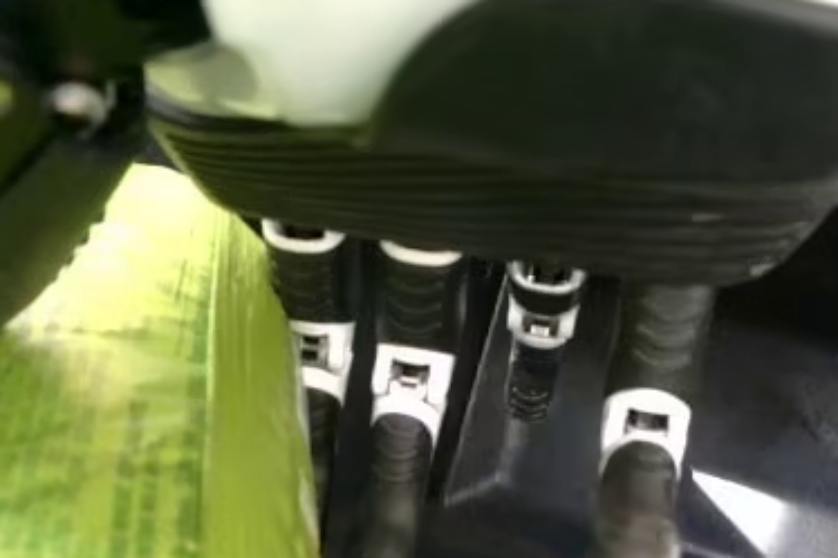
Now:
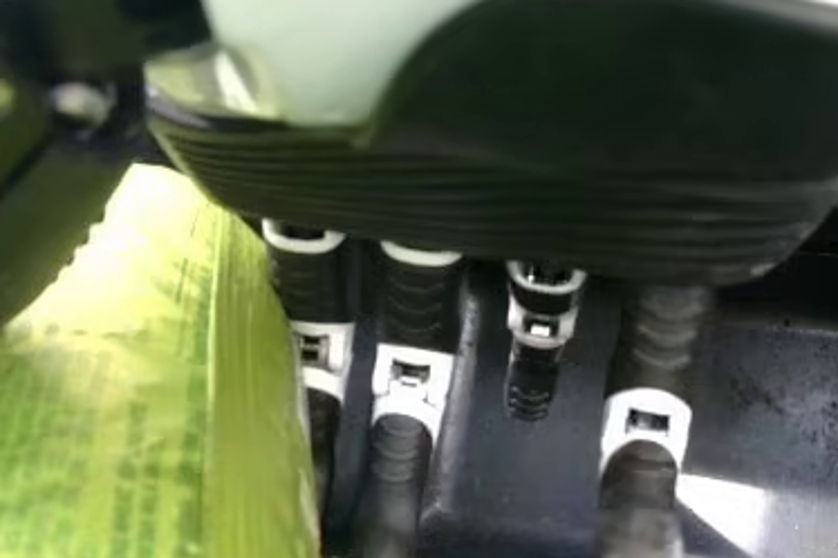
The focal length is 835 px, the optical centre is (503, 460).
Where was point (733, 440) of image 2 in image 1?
[770, 456]
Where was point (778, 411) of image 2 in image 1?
[812, 435]
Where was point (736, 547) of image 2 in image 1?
[757, 551]
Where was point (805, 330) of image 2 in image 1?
out of view
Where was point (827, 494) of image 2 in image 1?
out of view
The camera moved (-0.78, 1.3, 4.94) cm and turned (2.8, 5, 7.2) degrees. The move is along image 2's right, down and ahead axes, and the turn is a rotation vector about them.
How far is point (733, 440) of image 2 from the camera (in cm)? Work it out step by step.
In image 1: (770, 456)
Lens distortion: small
Without the rotation = (770, 456) rotated by (-2.8, -5, -7.2) degrees = (692, 468)
Disparity in x = 692 - 733 = -41 px
Pixels from centre = 692 - 503 = 189 px
Depth = (focal length * move right - pixels from centre * move ahead) / disparity = (835 * (-0.78) - 189 * 4.94) / (-41) = (-651.3 - 933.66) / (-41) = -1584.96 / (-41) = 38.7 cm
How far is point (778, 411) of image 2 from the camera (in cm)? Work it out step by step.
In image 1: (812, 435)
Lens distortion: too large to triangulate
Estimated depth ~ 38.5 cm
